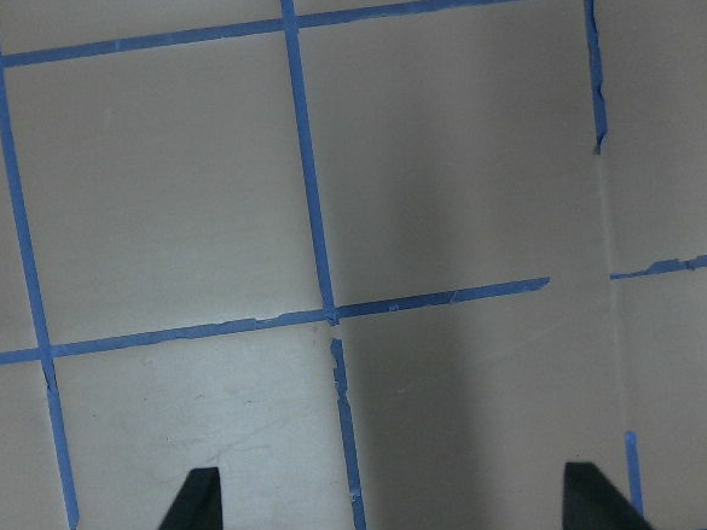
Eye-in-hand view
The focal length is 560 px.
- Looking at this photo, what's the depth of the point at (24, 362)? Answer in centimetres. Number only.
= 46.2
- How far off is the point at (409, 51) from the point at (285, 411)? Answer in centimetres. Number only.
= 31.6
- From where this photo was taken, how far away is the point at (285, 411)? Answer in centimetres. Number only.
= 47.3
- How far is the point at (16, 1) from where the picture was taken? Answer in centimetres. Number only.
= 44.5
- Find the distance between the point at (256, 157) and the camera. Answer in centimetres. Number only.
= 46.0
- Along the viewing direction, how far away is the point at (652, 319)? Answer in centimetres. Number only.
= 47.9
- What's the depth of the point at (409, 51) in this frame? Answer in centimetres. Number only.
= 45.9
